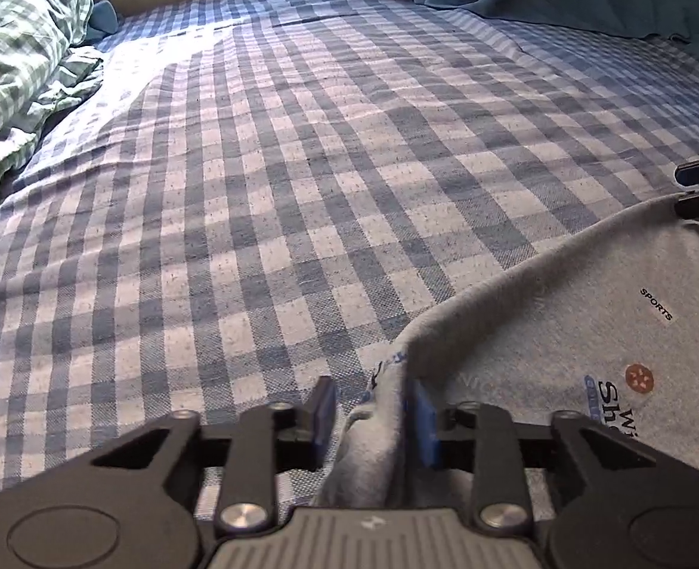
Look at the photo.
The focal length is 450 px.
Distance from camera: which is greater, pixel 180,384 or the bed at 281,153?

bed at 281,153

